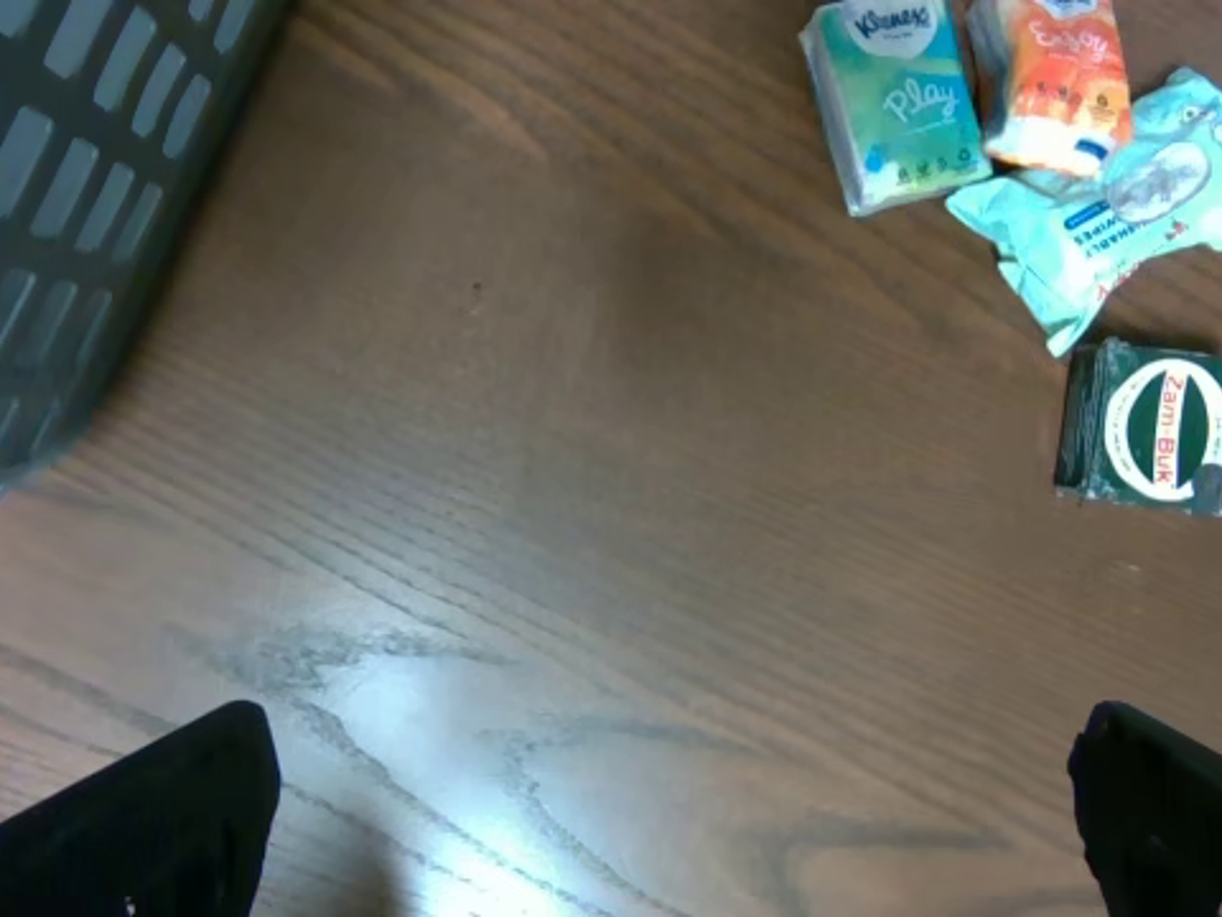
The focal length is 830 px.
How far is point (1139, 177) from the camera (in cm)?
30.7
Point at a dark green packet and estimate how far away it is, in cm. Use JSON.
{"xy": [1151, 403], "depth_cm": 32.2}
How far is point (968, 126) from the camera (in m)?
0.299
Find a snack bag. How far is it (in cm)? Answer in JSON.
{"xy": [1050, 54], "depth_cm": 28.8}
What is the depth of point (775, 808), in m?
0.333
